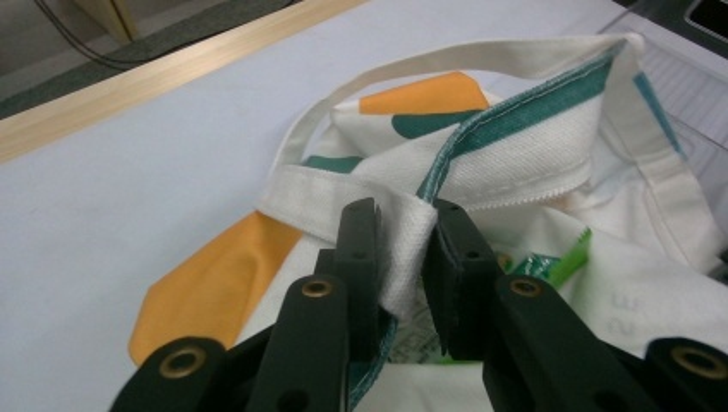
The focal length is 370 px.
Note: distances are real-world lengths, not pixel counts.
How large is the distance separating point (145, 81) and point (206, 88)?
0.078 meters

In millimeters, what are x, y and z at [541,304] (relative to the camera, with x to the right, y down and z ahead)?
(32, 18, 67)

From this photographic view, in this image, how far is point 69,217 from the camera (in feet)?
0.893

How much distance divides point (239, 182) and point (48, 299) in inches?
5.69

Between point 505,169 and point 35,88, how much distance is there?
59.65 inches

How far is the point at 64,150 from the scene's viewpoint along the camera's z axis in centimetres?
30.3

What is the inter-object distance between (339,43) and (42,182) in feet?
0.969

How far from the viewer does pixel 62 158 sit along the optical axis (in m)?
0.298

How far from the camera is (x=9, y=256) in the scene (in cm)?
25.3

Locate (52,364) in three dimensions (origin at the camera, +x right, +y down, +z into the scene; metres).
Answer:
(-0.187, 0.095, 0.222)

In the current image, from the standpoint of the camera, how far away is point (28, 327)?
23.1cm

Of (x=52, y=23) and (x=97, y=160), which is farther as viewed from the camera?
(x=52, y=23)

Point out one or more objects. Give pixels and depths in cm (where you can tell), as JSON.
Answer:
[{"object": "bright green packet", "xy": [562, 258]}, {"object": "white cloth bag", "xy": [533, 162], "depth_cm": 14.4}]

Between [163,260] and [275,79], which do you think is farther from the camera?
[275,79]

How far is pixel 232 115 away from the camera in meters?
0.336

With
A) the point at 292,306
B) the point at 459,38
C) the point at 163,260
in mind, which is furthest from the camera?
the point at 459,38

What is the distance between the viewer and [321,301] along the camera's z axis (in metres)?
0.069

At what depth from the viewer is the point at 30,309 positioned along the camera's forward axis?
23.7 cm
